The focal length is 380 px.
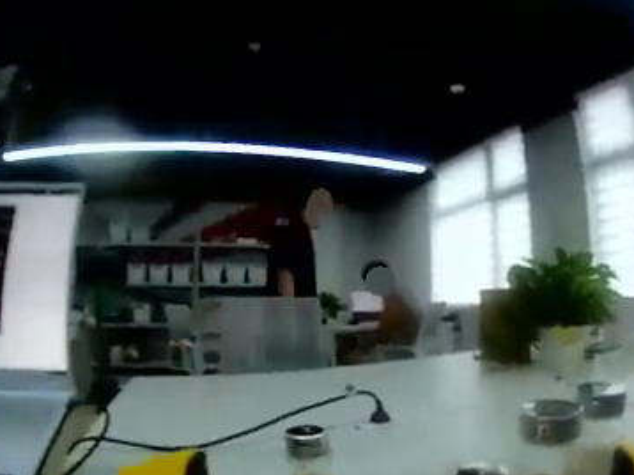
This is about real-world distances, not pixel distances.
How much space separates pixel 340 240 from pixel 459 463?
18.178 ft

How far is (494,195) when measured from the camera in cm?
354.2

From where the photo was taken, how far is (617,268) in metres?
2.029

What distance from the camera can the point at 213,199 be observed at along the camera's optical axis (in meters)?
5.509

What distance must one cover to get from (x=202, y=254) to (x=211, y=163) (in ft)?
4.299

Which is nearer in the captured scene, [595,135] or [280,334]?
[280,334]

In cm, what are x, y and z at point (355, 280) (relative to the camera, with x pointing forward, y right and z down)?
(581.9, 60.3, 68.7)

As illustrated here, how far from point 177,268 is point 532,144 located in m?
4.674

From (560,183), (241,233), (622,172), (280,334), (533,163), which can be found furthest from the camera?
(241,233)

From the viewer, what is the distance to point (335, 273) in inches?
225.86

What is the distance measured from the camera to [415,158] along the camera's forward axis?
14.925 feet

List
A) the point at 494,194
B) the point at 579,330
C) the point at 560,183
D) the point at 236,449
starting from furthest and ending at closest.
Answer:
the point at 494,194, the point at 560,183, the point at 579,330, the point at 236,449

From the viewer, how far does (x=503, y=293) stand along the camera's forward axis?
1.075 m

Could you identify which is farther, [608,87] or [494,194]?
[494,194]

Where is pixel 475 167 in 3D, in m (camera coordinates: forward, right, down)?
(3.882, 1.755, -0.840)

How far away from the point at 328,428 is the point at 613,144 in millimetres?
2892

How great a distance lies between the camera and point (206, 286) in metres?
5.111

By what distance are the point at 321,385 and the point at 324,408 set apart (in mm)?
224

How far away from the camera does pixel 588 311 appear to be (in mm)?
828

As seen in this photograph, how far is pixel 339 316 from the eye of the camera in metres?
3.498

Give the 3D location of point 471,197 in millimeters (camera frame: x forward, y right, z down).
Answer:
(3916, 1728, -486)

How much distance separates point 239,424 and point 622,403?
601 mm

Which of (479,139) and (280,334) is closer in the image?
(280,334)
